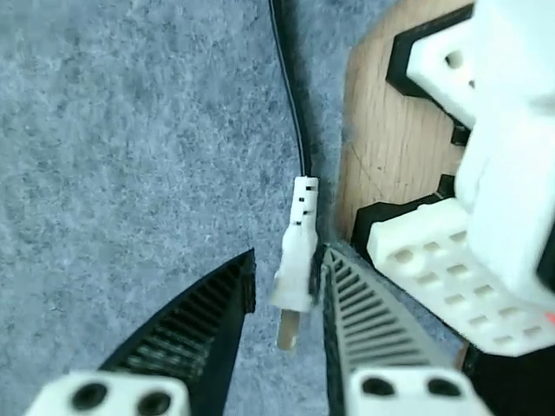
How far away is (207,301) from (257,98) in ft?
0.20

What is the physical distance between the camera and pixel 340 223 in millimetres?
135

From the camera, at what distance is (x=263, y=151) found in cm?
12.4

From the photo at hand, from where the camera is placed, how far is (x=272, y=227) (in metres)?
0.13

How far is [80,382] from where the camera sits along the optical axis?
0.242ft

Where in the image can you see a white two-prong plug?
(298, 217)

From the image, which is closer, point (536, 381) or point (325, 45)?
point (325, 45)

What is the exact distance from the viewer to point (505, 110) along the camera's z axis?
0.08 metres

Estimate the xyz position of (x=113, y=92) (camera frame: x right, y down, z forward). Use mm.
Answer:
(-51, -36, 123)

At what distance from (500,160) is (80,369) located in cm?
15.9

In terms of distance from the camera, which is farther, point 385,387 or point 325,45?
point 325,45

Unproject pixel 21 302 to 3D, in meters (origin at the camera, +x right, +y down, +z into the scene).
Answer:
(-0.095, 0.034, 0.145)

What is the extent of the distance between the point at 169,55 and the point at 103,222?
0.195 ft

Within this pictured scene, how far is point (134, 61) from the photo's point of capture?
12.0 centimetres

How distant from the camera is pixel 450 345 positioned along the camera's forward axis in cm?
14.2

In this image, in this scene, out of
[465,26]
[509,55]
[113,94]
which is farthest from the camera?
[113,94]

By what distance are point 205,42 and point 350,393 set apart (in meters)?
0.10

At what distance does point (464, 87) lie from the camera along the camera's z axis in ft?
0.34
